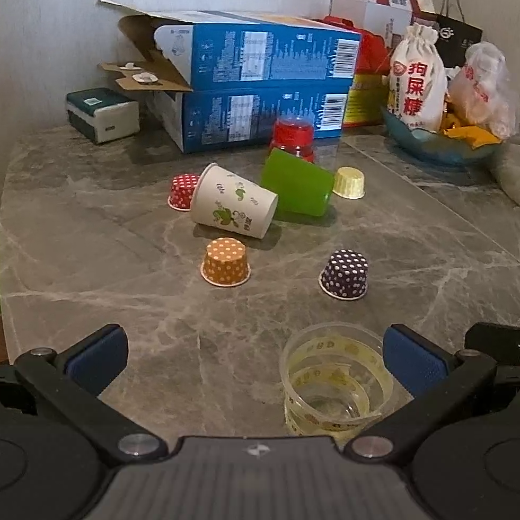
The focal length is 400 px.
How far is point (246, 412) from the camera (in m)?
0.272
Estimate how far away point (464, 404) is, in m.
0.071
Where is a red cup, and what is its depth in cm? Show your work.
Position in the image: (291, 132)
Endpoints: (273, 133), (312, 141)
Span in pixels = √((312 - 273)² + (141 - 133)²) = 40 px
True span ≈ 5.9 cm
Depth = focal length × true span / span in pixels = 400 × 5.9 / 40 = 59.0 cm
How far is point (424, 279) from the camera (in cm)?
40.9
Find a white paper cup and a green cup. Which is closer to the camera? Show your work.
White paper cup: at (229, 202), depth ≈ 41.3 cm
Green cup: at (302, 187), depth ≈ 45.7 cm
Compare the depths: 41.3 < 45.7
Closer: white paper cup
